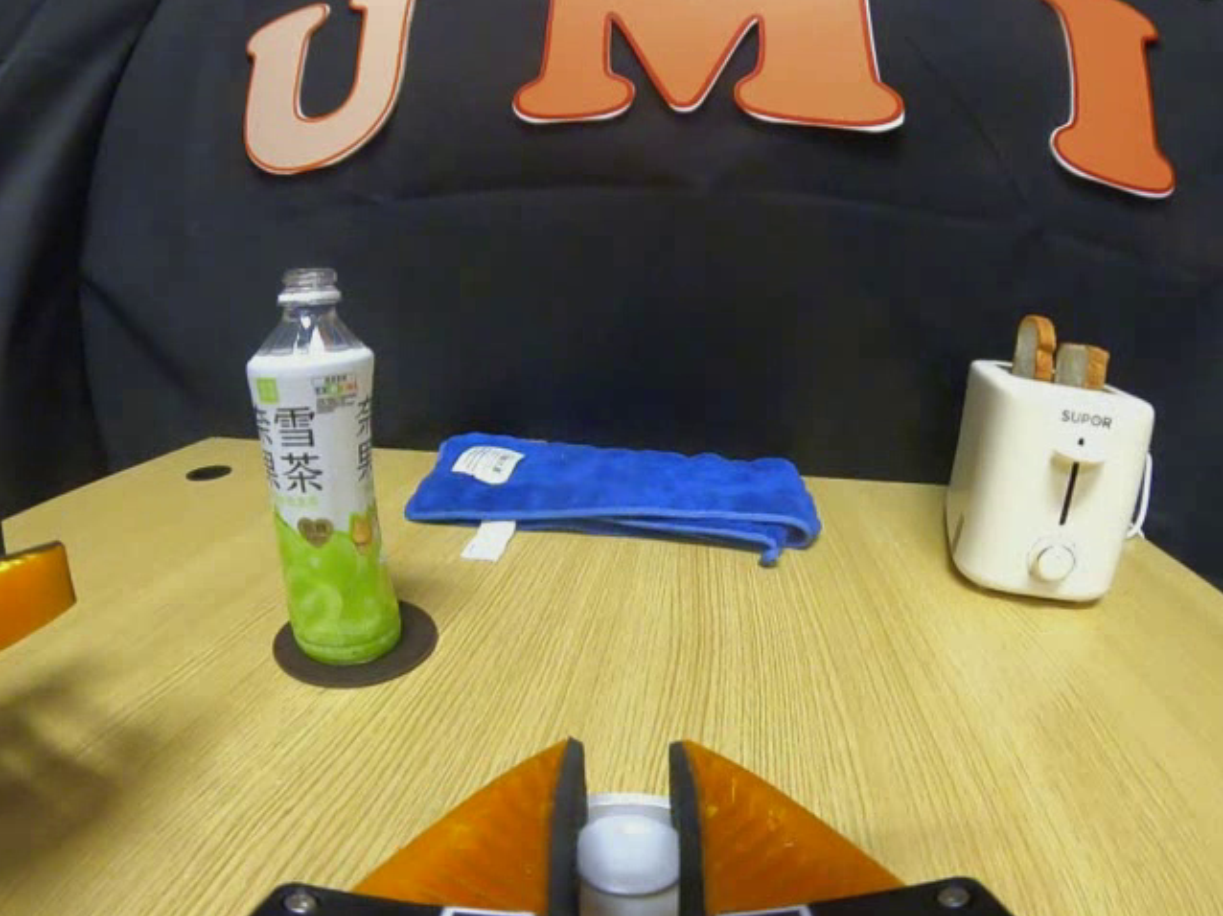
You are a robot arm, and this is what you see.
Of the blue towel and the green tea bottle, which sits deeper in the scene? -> The blue towel
